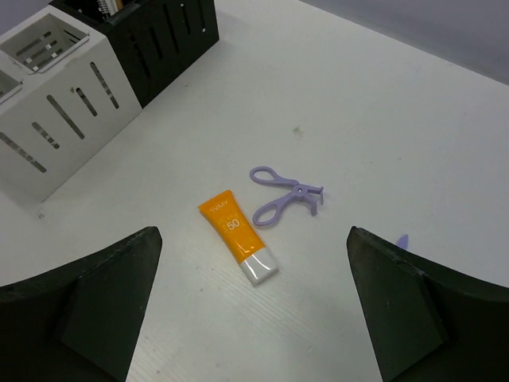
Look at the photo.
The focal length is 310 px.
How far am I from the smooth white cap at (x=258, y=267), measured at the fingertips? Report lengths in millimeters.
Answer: approx 203 mm
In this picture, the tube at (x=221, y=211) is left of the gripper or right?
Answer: Going by the photo, left.
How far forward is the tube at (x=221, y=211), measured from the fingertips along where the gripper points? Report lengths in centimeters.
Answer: About 14.3 cm.
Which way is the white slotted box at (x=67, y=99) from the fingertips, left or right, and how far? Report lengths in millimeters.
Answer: Close to 215 mm to the left.
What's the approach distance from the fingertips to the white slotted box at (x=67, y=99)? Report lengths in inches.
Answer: 9.1 in.
